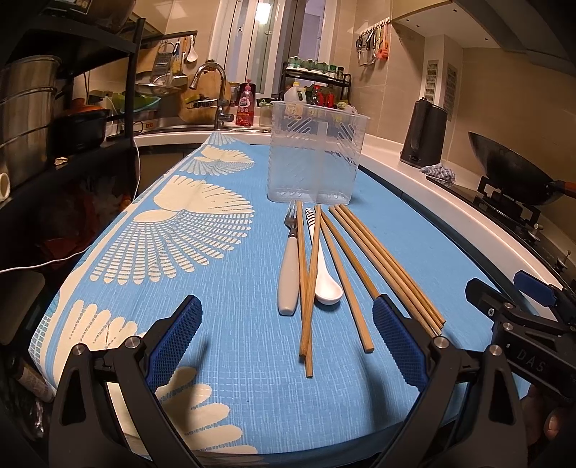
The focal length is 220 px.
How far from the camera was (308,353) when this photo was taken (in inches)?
5.01

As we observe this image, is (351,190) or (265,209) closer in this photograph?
(265,209)

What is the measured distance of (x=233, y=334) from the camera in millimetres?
137

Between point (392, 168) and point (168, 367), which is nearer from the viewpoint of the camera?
point (168, 367)

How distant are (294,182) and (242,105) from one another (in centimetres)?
103.1

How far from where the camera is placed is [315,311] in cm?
16.5

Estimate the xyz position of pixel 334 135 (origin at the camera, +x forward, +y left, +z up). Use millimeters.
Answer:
(312, -71, 152)

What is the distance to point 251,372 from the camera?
113mm

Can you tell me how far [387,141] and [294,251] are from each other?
38.13 inches

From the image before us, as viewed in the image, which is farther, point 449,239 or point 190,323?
point 449,239

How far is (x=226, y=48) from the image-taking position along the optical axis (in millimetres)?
1026

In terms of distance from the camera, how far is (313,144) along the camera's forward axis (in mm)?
316

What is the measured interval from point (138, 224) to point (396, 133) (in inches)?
43.67

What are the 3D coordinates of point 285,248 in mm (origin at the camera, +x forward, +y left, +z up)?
(224, 3, -14)

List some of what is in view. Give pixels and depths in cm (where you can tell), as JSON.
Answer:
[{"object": "dark shelf rack", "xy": [129, 90], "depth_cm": 51.3}, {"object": "sink faucet", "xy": [223, 87], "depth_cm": 96.7}, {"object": "white spoon", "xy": [326, 284], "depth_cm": 18.0}, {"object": "clear plastic two-compartment utensil holder", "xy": [317, 151]}, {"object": "white handle", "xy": [290, 274], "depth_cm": 18.9}]

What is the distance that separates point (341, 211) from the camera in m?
0.321

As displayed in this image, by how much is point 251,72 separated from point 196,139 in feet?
2.757

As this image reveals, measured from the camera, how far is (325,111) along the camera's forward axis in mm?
288
